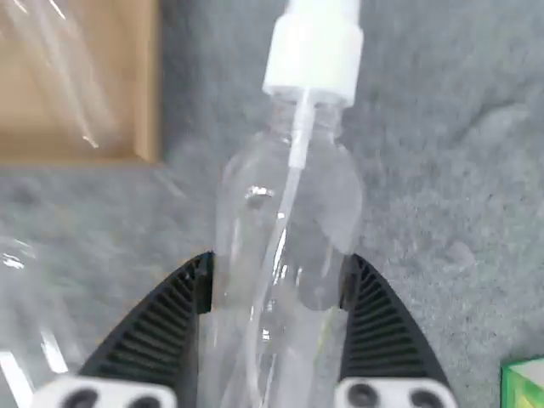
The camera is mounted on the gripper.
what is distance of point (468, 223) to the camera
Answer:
27.3 cm
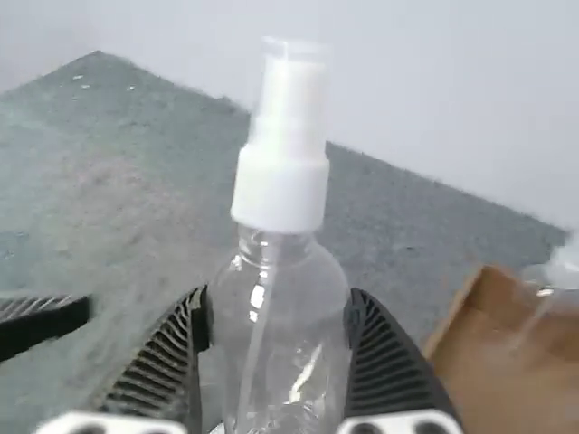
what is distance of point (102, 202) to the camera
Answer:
46.3 cm
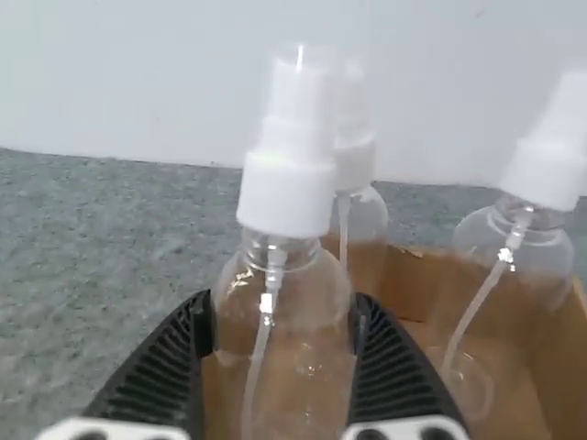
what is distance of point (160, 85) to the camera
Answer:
34.0 cm
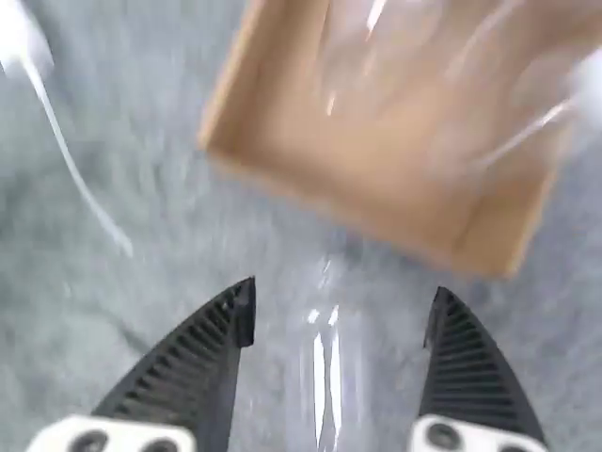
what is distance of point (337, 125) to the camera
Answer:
24.0 cm
